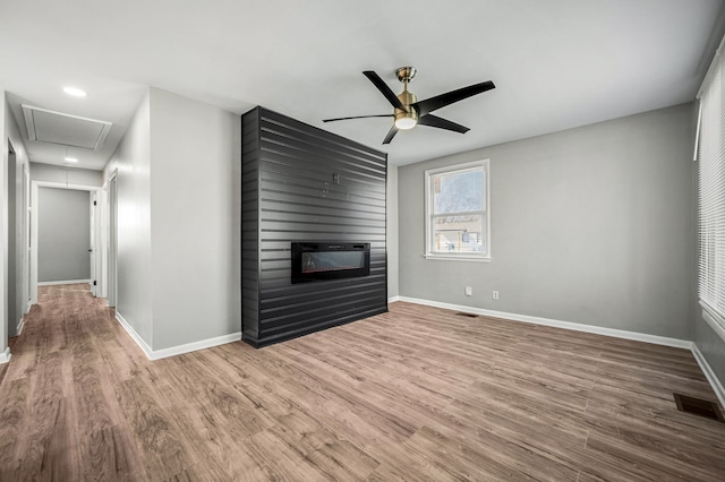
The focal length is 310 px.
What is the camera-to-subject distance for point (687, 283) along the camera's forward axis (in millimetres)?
3229

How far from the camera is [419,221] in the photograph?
219 inches

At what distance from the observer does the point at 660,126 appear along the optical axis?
3389 mm

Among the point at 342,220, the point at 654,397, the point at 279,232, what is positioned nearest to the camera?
the point at 654,397

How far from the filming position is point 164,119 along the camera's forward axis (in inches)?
119

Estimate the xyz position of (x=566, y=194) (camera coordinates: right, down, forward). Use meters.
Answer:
(2.62, -0.60, 3.99)

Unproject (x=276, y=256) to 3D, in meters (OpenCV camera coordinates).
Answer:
(-0.95, 0.17, 3.48)

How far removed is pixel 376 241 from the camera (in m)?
4.85

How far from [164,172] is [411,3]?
102 inches

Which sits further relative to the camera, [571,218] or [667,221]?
[571,218]

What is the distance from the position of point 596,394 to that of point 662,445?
1.84 feet

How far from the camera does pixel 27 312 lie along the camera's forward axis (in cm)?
463

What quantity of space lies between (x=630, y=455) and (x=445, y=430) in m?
0.93

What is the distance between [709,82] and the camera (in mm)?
2562

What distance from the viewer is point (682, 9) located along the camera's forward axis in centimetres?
193

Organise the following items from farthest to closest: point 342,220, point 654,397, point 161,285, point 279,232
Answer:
point 342,220, point 279,232, point 161,285, point 654,397

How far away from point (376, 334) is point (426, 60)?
288 centimetres

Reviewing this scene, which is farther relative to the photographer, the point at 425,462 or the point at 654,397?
the point at 654,397

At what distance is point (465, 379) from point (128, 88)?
3.99 metres

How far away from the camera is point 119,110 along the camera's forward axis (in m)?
3.42

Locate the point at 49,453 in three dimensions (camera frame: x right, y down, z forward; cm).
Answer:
(-164, 111, 163)

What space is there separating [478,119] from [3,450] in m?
4.58

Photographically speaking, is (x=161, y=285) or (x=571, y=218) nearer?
(x=161, y=285)
